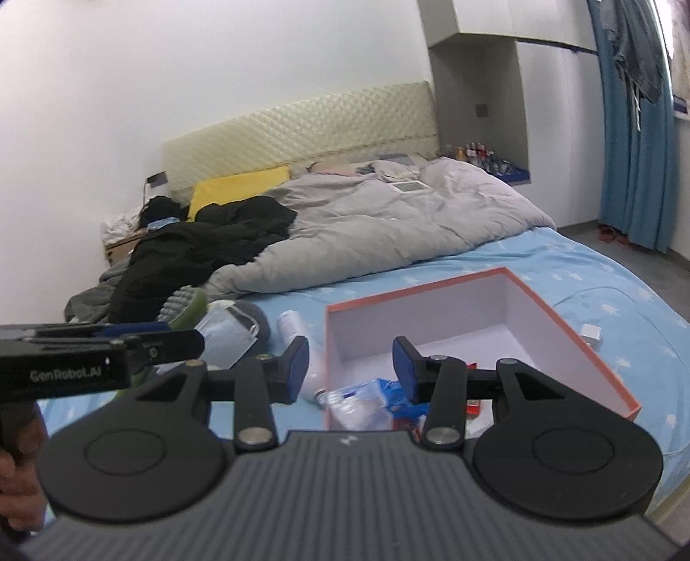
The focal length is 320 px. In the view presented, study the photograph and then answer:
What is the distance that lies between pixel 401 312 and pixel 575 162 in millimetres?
1968

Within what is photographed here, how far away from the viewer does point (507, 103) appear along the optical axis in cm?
164.9

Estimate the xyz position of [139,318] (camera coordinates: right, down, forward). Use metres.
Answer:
(-0.557, 0.136, 0.704)

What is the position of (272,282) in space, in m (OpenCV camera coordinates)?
(-0.193, 0.037, 0.765)

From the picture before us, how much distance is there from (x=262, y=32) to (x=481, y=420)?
2.291m

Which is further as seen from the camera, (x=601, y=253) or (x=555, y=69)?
(x=601, y=253)

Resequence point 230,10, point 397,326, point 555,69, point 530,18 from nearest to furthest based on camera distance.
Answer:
point 397,326 → point 530,18 → point 555,69 → point 230,10

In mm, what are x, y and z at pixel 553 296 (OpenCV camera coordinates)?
(420, 61, 571)

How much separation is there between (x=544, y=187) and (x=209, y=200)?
6.836ft

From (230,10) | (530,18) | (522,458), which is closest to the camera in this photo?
(522,458)

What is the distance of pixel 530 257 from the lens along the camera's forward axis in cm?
72.5

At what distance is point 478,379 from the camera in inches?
3.32

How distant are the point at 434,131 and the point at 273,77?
1.118 m

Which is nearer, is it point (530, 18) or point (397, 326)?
point (397, 326)

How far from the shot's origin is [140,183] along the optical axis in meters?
1.970

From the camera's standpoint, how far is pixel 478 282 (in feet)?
1.651

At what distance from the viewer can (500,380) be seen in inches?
3.04

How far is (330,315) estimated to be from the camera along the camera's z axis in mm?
498

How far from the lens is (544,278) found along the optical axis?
0.635m

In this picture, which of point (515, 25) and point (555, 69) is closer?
point (515, 25)

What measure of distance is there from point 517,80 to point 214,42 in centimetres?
195.2

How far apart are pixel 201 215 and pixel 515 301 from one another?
3.866 feet

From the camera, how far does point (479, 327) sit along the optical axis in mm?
538
